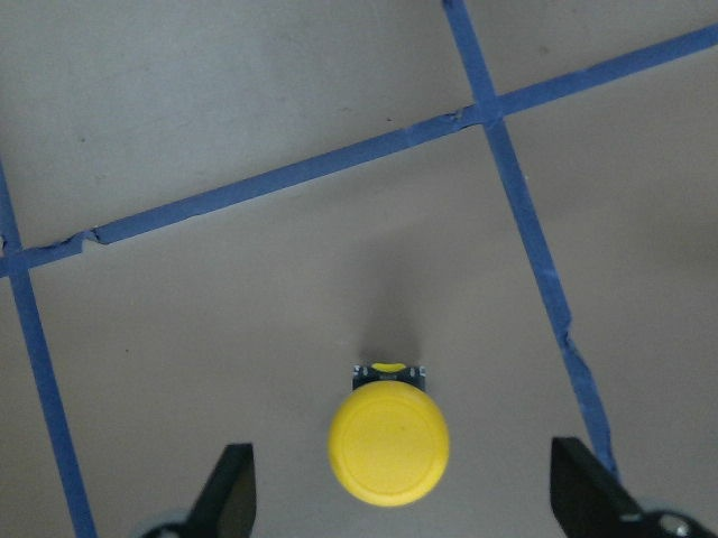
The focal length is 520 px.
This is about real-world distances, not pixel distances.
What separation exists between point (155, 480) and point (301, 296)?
0.361 feet

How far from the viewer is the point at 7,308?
25.6cm

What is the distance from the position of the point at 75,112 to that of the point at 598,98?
0.835 ft

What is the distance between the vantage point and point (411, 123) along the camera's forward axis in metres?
0.249

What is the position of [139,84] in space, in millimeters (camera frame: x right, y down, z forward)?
(-110, -92, 260)

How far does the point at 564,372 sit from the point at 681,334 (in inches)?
2.14

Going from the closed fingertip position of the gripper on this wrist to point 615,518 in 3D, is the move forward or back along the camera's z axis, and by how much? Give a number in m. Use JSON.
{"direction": "back", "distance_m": 0.050}

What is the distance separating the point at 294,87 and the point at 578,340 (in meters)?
0.179

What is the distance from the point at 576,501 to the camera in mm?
129

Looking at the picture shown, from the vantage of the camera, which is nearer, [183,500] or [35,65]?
[183,500]

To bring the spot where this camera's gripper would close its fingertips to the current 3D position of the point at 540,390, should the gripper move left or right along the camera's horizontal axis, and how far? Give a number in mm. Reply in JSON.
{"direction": "right", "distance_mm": 69}

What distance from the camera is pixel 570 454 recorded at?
134 mm

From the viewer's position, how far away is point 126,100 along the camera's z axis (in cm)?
25.9

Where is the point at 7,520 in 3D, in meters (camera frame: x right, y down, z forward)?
(-0.170, 0.121, 0.248)

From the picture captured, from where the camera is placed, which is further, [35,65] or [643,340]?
[35,65]

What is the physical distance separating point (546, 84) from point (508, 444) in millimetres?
168

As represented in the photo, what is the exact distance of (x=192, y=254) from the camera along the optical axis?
0.825 ft

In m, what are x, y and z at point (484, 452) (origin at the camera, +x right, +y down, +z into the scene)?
(0.055, 0.083, 0.235)

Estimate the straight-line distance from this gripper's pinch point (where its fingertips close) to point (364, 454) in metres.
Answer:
0.019

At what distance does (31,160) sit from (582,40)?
10.84 inches

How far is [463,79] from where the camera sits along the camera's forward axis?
24.9cm

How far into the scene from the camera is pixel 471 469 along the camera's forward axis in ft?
0.772

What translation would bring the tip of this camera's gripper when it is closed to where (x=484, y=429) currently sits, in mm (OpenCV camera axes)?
(44, 15, 76)

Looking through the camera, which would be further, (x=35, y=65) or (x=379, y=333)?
(x=35, y=65)

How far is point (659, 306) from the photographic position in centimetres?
23.4
